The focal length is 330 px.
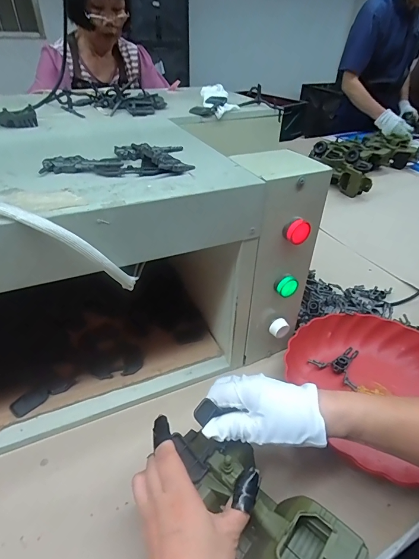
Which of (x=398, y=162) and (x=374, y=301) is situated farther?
(x=398, y=162)

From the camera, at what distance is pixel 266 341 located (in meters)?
0.505

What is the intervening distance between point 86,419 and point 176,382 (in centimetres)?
11.9

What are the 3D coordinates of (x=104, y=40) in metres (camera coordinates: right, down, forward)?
(-0.349, -0.794, 1.107)

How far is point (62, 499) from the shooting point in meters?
0.346

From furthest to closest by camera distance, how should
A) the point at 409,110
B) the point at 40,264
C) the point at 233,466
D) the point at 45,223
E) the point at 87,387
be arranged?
the point at 409,110 > the point at 87,387 > the point at 233,466 > the point at 40,264 > the point at 45,223

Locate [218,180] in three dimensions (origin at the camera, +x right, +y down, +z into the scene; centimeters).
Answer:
(0.9, -9.6, 32.1)

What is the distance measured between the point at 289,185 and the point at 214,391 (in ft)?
0.721

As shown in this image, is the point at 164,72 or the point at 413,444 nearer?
the point at 413,444

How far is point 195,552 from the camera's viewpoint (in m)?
0.241

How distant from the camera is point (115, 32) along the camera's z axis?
1.085 meters

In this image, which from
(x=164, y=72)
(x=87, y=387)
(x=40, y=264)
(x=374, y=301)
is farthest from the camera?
(x=164, y=72)

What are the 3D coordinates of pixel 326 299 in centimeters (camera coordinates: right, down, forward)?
(20.5, 3.5, 58.3)

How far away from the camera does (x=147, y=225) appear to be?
0.296m

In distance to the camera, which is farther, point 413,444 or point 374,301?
point 374,301

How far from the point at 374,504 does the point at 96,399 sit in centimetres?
34.2

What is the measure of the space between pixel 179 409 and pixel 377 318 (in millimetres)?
327

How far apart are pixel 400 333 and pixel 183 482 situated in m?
0.398

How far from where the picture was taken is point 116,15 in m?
1.055

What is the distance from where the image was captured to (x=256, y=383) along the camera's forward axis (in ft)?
1.063

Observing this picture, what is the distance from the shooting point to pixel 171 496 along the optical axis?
26.0 centimetres

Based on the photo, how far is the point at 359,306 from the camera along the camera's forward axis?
24.21 inches

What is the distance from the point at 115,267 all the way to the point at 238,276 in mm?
153
